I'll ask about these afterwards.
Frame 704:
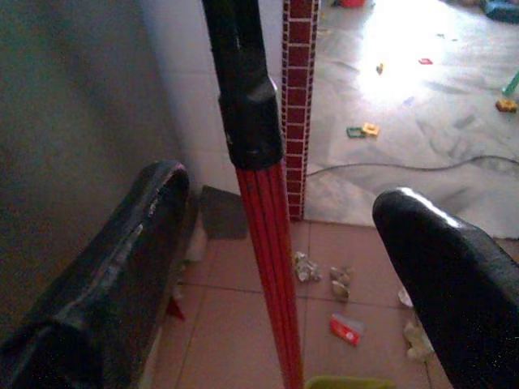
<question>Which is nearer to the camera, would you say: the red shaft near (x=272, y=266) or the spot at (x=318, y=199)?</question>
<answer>red shaft near (x=272, y=266)</answer>
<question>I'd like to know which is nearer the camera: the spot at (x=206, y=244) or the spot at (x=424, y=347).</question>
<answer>spot at (x=424, y=347)</answer>
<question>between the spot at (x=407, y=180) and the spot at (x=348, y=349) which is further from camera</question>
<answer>spot at (x=407, y=180)</answer>
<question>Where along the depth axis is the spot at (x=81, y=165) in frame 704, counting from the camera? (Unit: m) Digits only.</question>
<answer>0.505</answer>
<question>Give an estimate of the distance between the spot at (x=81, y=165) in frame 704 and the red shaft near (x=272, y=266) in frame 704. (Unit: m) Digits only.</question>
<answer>0.459</answer>
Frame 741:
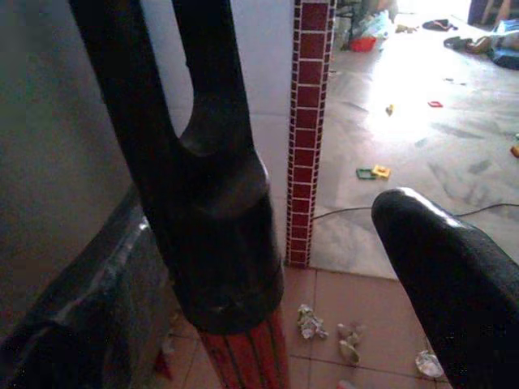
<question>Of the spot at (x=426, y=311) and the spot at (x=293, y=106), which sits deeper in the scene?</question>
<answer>spot at (x=293, y=106)</answer>
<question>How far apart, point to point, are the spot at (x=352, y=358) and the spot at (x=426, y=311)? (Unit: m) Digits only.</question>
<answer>0.829</answer>
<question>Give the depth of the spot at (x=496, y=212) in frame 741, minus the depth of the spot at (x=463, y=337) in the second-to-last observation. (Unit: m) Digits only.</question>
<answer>1.134</answer>
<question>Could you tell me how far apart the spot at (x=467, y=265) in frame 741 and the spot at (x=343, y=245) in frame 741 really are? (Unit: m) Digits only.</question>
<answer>1.056</answer>
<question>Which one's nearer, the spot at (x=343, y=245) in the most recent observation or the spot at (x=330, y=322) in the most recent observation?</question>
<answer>spot at (x=330, y=322) in the most recent observation</answer>
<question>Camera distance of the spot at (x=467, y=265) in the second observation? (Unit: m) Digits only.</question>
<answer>0.068</answer>
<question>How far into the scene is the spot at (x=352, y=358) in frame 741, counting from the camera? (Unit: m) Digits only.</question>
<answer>0.799</answer>
